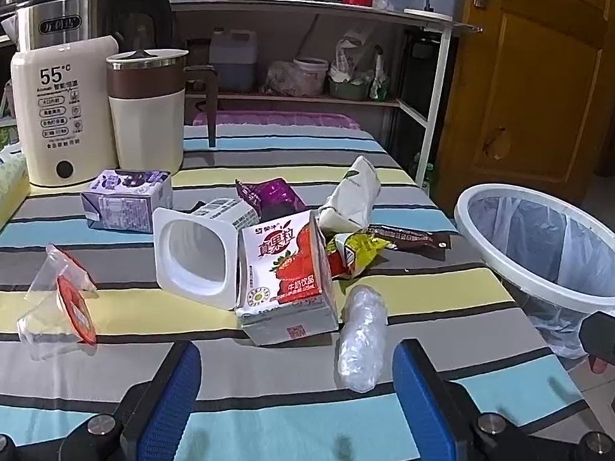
The red lid at <66, 302> or the brown-lidded jug at <149, 111>: which one is farther away from the camera?
Answer: brown-lidded jug
The strawberry milk carton at <289, 276> or the white pouch at <355, 194>: which one is farther away from the camera?
Answer: white pouch
The purple carton at <126, 197> or the cream kettle at <66, 117>: which one is farther away from the camera?
Answer: cream kettle
The yellow wrapper at <355, 251> or the brown wrapper at <409, 238>: which one is farther away from the camera?
Answer: brown wrapper
